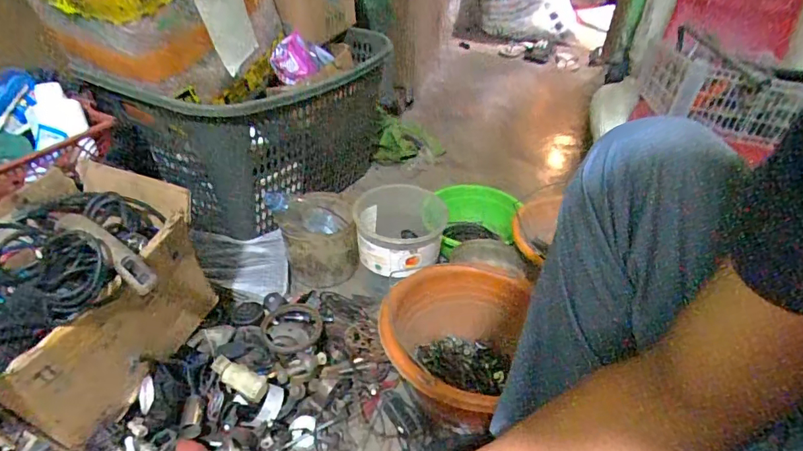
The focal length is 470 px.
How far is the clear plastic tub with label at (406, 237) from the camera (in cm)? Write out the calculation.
Opposite edges: (353, 217), (448, 217)
True size ~ 17.9 cm
Size in pixels = 448 - 353 = 95 px
Distance from the camera = focal length * true size / size in pixels = 470 * 17.9 / 95 = 88.6 cm
